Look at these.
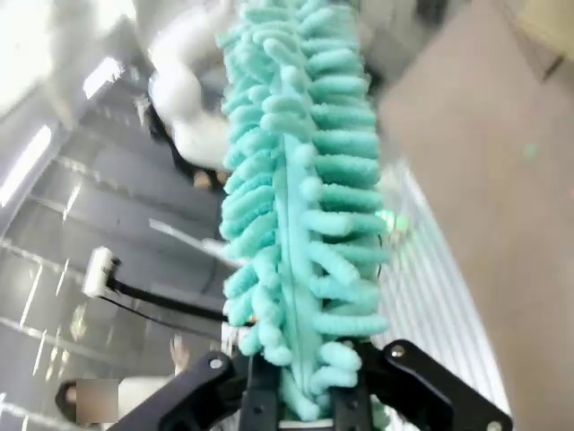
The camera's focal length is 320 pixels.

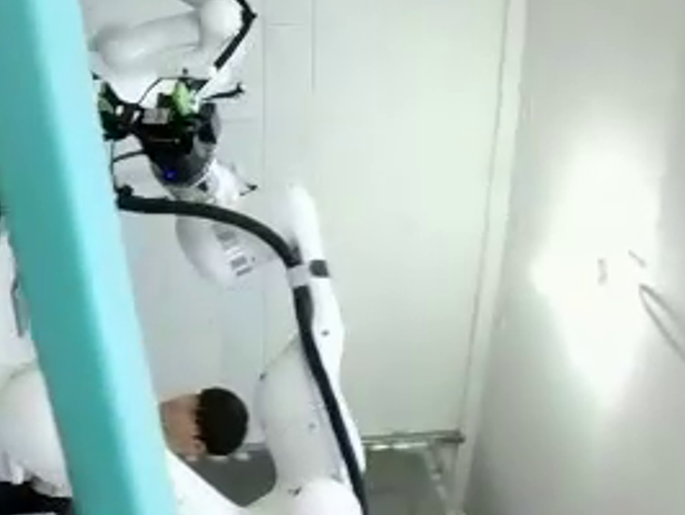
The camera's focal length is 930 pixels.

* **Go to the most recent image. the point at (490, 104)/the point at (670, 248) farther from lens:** The point at (490, 104)
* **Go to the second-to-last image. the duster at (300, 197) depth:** 109 mm
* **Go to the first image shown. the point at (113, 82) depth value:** 3712 mm
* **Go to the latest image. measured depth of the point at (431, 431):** 4645 mm
